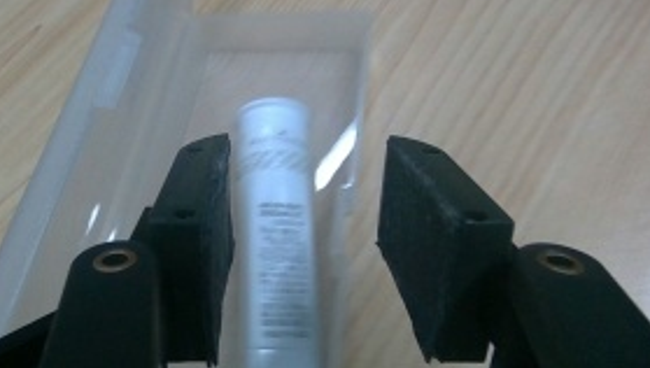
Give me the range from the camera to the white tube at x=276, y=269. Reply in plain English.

Maybe 12.4 centimeters.

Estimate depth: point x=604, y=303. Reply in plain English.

I'd say 6.8 centimeters.

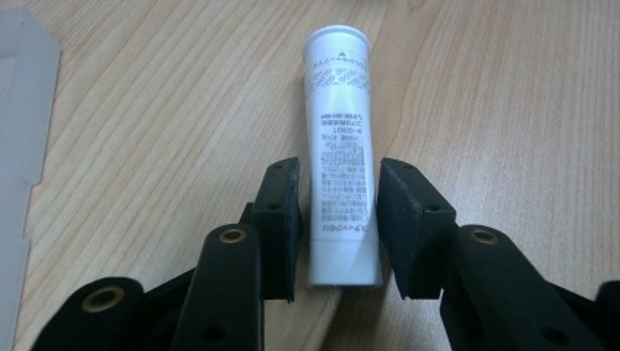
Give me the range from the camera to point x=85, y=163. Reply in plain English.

Maybe 12.0 centimeters.

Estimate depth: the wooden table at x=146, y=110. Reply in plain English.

I'd say 13.0 centimeters.

